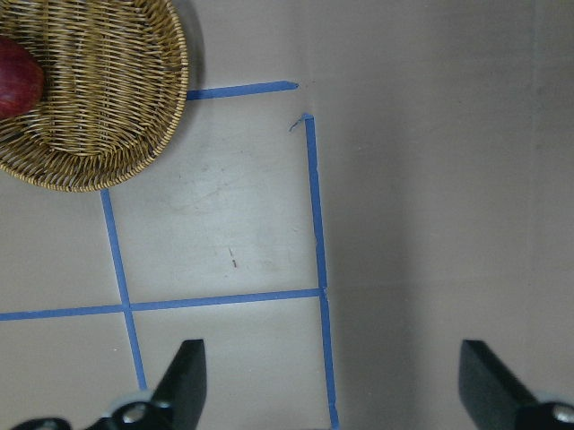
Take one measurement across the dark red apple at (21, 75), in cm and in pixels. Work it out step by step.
True span ≈ 6.5 cm
Edges: (21, 47), (21, 114)
Span in pixels = 114 - 47 = 67 px
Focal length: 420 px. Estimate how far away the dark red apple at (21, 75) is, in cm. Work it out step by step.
Depth = focal length * true span / span in pixels = 420 * 6.5 / 67 = 40.7 cm
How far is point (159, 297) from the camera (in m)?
0.513
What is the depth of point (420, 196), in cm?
47.3
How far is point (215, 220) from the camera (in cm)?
48.5
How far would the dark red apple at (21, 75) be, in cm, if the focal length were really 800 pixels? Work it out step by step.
Depth = focal length * true span / span in pixels = 800 * 6.5 / 67 = 77.6 cm
